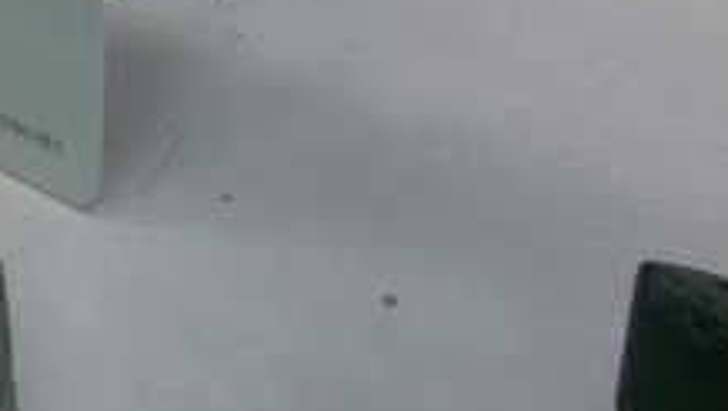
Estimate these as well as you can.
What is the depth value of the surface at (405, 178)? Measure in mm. 181 millimetres or so.
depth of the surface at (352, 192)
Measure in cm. Close to 17.8 centimetres.
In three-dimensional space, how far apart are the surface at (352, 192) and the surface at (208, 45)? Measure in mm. Around 72 millimetres.
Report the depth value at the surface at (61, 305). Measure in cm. It's about 15.0 centimetres away.
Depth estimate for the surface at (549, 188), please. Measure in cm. Approximately 18.1 centimetres.
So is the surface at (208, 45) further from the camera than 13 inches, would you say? no
